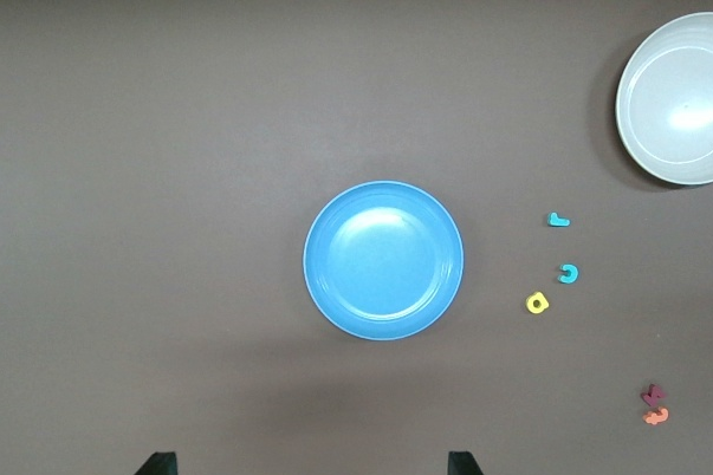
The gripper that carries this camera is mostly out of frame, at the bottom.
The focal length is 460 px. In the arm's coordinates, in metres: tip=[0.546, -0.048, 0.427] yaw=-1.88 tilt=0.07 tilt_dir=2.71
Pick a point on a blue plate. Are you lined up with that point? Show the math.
Blue plate: at (382, 259)
Going straight down, the gripper lands at: (337, 286)
Offset right in the picture ≈ 0.058 m
Offset up in the picture ≈ 0.032 m
Picture right, in the arm's axes = (cos(yaw), sin(yaw)) = (cos(-1.88), sin(-1.88)) = (-0.304, -0.953)
Picture up, in the arm's axes = (-sin(yaw), cos(yaw)) = (0.953, -0.304)
Move = offset right × picture right + offset up × picture up = 0.058 × (-0.304, -0.953) + 0.032 × (0.953, -0.304) = (0.013, -0.065) m
New position = tip + move = (0.546, -0.048) + (0.013, -0.065) = (0.559, -0.113) m
Length of the move = √(0.013² + (-0.065)²) = 0.066 m
Lined up (within 0.02 m)? 0.066 ≥ 0.02, so no
